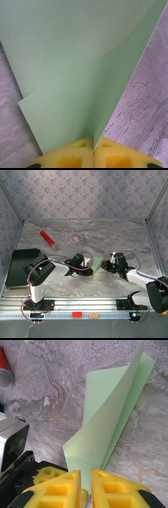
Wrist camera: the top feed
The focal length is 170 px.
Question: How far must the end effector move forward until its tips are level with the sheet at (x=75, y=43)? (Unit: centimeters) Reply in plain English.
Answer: It's 1.4 cm.

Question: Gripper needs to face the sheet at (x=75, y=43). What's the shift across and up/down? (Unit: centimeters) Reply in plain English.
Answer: Approximately 0.9 cm left and 5.3 cm up.

